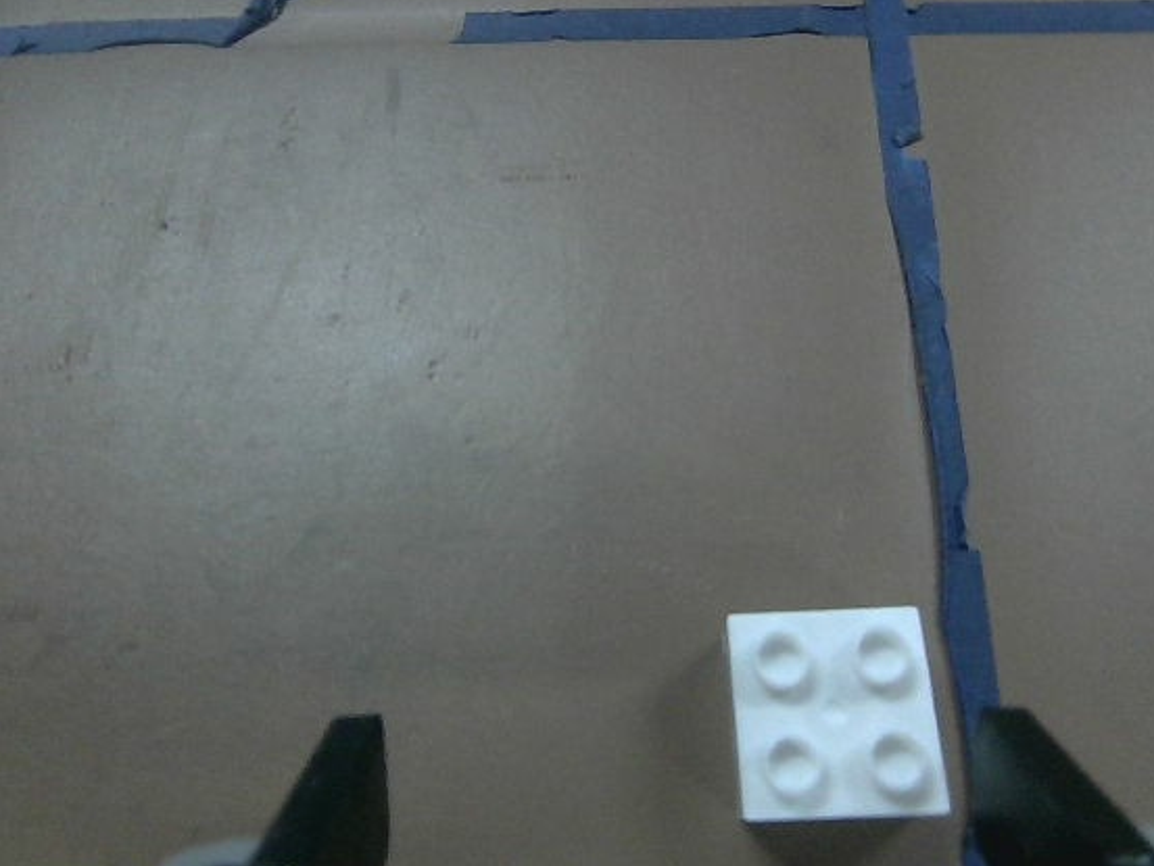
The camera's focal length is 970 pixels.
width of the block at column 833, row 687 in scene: 3.1 cm.
